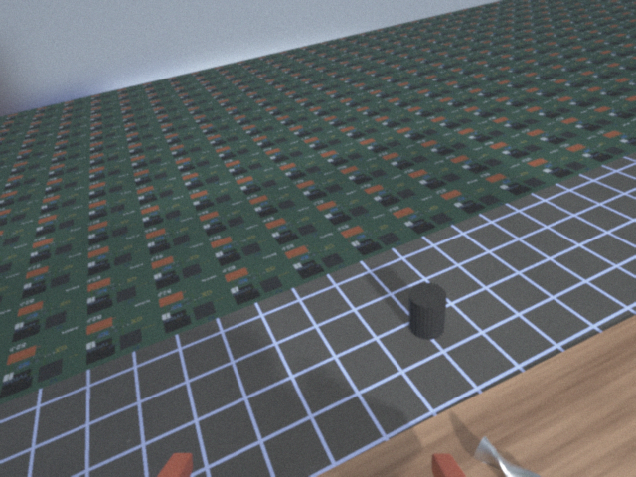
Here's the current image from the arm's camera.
> Please tell me the depth of the cap at <427, 310> as seen from the camera. (in millimetres) Just the number.
213
> For this image, determine the depth of the surface at <358, 271>. (in millimetres) Just the number.
277
> Depth to the surface at <180, 181>, please. (in millimetres) Just the number.
2099
> Q: distance between the surface at <209, 238> and the cap at <427, 310> in millimetres? Just the number.
1510
> Give the depth of the surface at <425, 308> relative to the camera. (in millimetres) Just the number.
212
> The surface at <610, 254> is less than 600 millimeters from camera, true? (Y/N)
Y.
